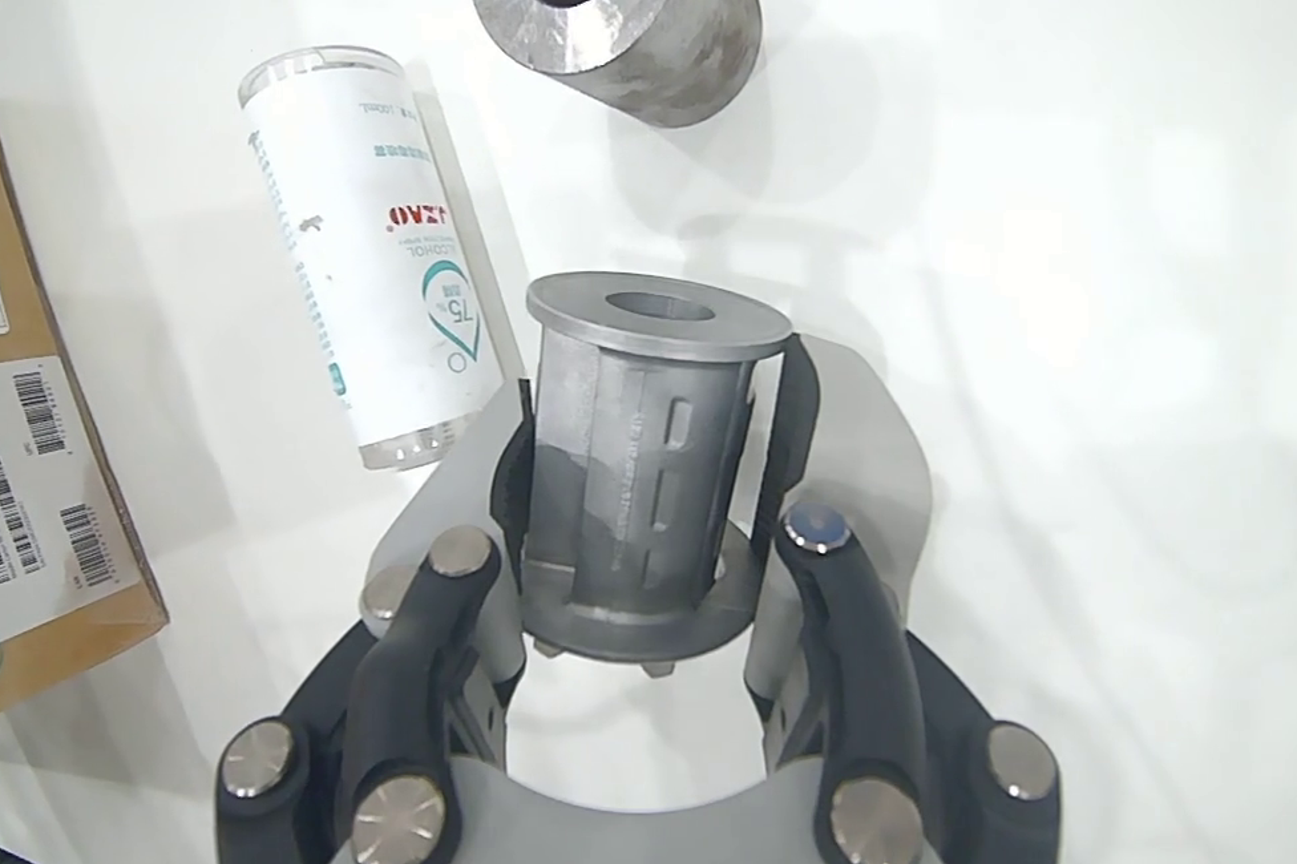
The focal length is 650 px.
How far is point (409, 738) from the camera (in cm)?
6.3
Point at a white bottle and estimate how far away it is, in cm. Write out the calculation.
Pixel: (335, 122)
Opposite edges: (300, 277), (453, 225)
Size in pixels = √((453 − 300)² + (277 − 225)²) = 162 px
True size ≈ 3.6 cm
Depth = focal length × true size / size in pixels = 650 × 3.6 / 162 = 14.4 cm
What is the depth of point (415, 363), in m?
0.146
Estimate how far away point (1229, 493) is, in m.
0.121
